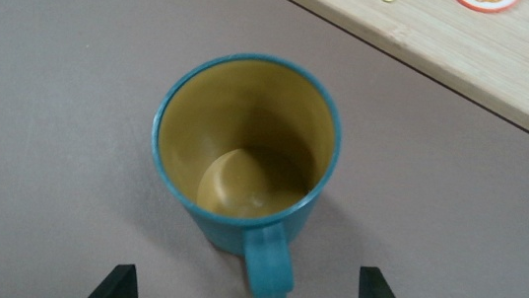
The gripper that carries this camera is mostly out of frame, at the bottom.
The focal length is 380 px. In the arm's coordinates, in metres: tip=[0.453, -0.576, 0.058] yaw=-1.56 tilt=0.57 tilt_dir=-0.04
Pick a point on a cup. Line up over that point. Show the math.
Cup: pixel (245, 139)
Spot straight below the gripper: (248, 289)
Error right in the picture ≈ -0.005 m
Error up in the picture ≈ 0.100 m
Picture right, in the arm's axes = (cos(yaw), sin(yaw)) = (cos(-1.56), sin(-1.56)) = (0.011, -1.000)
Picture up, in the arm's axes = (-sin(yaw), cos(yaw)) = (1.000, 0.011)
Move = error right · picture right + error up · picture up = -0.005 · (0.011, -1.000) + 0.100 · (1.000, 0.011) = (0.100, 0.006) m
New position = tip + move = (0.453, -0.576) + (0.100, 0.006) = (0.553, -0.570) m
Distance to move = √(0.100² + 0.006²) = 0.100 m
Lined up before the move (within 0.02 m)? 0.100 ≥ 0.02, so no
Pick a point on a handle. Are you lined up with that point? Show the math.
Handle: pixel (267, 258)
Spot straight below the gripper: (248, 289)
Error right in the picture ≈ 0.008 m
Error up in the picture ≈ 0.009 m
Picture right, in the arm's axes = (cos(yaw), sin(yaw)) = (cos(-1.56), sin(-1.56)) = (0.011, -1.000)
Picture up, in the arm's axes = (-sin(yaw), cos(yaw)) = (1.000, 0.011)
Move = error right · picture right + error up · picture up = 0.008 · (0.011, -1.000) + 0.009 · (1.000, 0.011) = (0.009, -0.008) m
New position = tip + move = (0.453, -0.576) + (0.009, -0.008) = (0.462, -0.584) m
Distance to move = √(0.009² + (-0.008)²) = 0.012 m
Lined up (within 0.02 m)? 0.012 < 0.02, so yes
